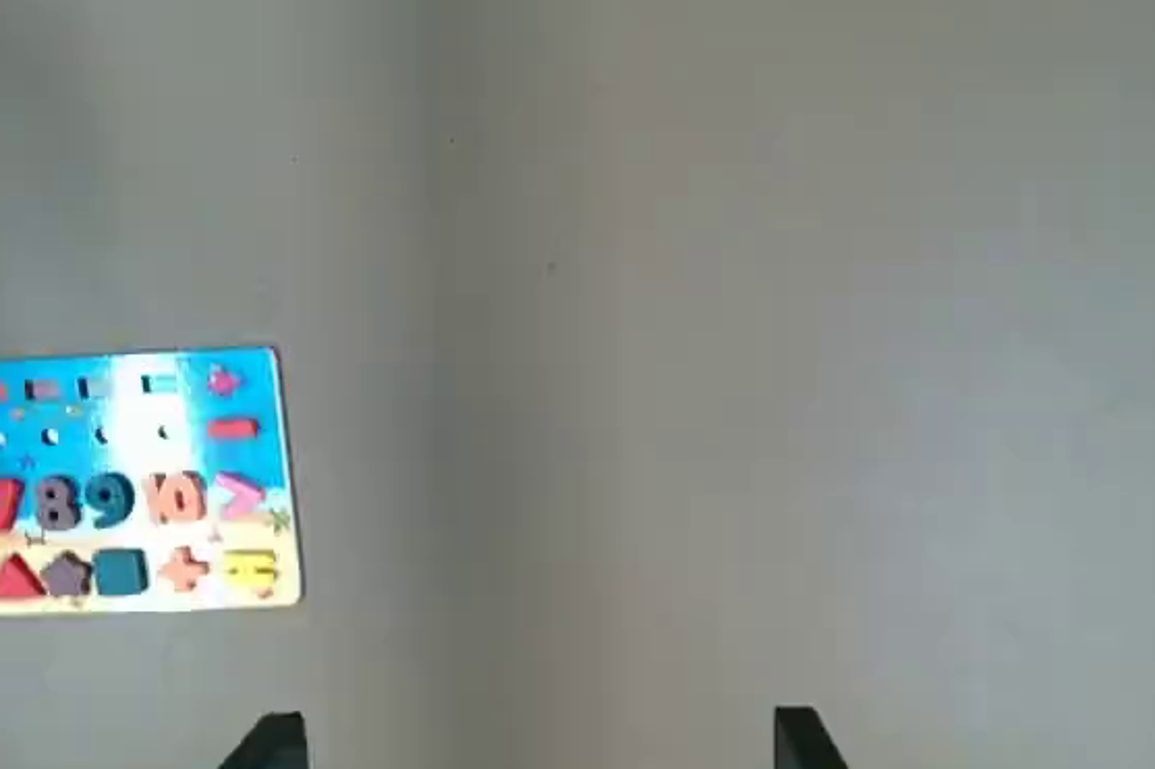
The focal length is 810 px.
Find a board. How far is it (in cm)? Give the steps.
Pixel: (113, 481)
Edges: (101, 354), (114, 613)
Span in pixels = √((114 − 101)² + (613 − 354)²) = 259 px
Real span ≈ 18.1 cm
Distance from the camera = focal length × real span ÷ span in pixels = 810 × 18.1 ÷ 259 = 56.6 cm
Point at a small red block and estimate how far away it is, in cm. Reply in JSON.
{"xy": [222, 428], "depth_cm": 53.6}
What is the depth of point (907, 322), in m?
0.506
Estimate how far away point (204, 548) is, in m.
0.550
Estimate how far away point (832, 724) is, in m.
0.550
